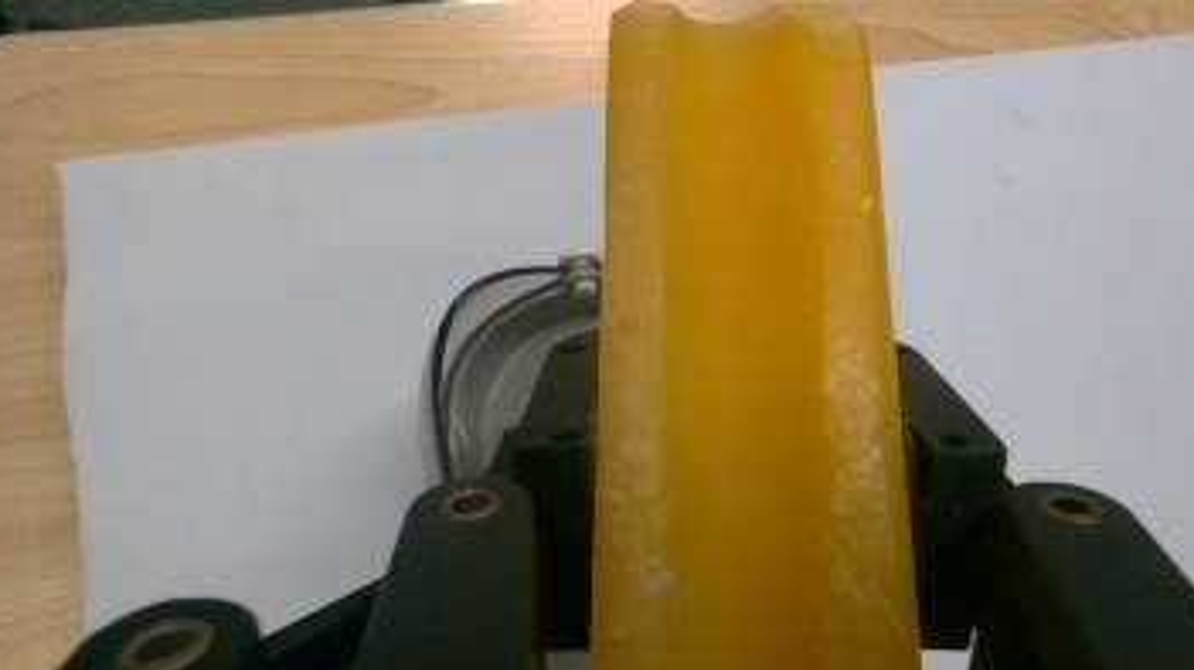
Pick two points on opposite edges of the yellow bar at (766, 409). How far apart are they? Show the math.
True span ≈ 3.1 cm
Endpoints: (600, 409), (896, 409)
Span in pixels = 896 - 600 = 296 px
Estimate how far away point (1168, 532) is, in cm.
22.5
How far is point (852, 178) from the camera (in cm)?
8.5
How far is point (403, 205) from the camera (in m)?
0.211
